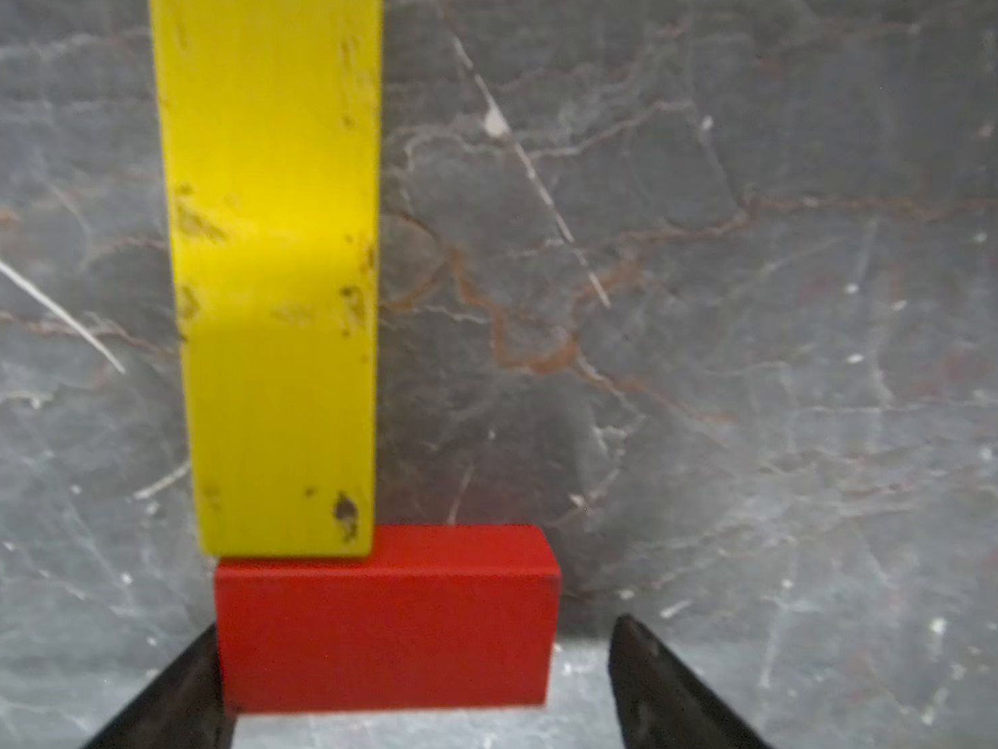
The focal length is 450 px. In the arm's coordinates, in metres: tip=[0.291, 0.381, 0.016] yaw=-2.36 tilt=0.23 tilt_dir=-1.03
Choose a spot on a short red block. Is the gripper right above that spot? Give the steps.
Short red block: at (385, 621)
Going straight down, the gripper lands at: (441, 640)
Error right in the picture ≈ -0.010 m
Error up in the picture ≈ 0.017 m
Picture right, in the arm's axes = (cos(yaw), sin(yaw)) = (cos(-2.36), sin(-2.36)) = (-0.710, -0.704)
Picture up, in the arm's axes = (-sin(yaw), cos(yaw)) = (0.704, -0.710)
Move = error right × picture right + error up × picture up = -0.010 × (-0.710, -0.704) + 0.017 × (0.704, -0.710) = (0.019, -0.005) m
New position = tip + move = (0.291, 0.381) + (0.019, -0.005) = (0.310, 0.376) m
Distance to move = √(0.019² + (-0.005)²) = 0.01965 m
Lined up (within 0.02 m)? 0.01965 < 0.02, so yes
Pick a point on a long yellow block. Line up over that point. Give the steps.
Long yellow block: at (274, 257)
Going straight down, the gripper lands at: (441, 640)
Error right in the picture ≈ -0.024 m
Error up in the picture ≈ 0.073 m
Picture right, in the arm's axes = (cos(yaw), sin(yaw)) = (cos(-2.36), sin(-2.36)) = (-0.710, -0.704)
Picture up, in the arm's axes = (-sin(yaw), cos(yaw)) = (0.704, -0.710)
Move = error right × picture right + error up × picture up = -0.024 × (-0.710, -0.704) + 0.073 × (0.704, -0.710) = (0.068, -0.035) m
New position = tip + move = (0.291, 0.381) + (0.068, -0.035) = (0.359, 0.346) m
Distance to move = √(0.068² + (-0.035)²) = 0.076 m
Lined up to begin with (within 0.02 m)? 0.076 ≥ 0.02, so no
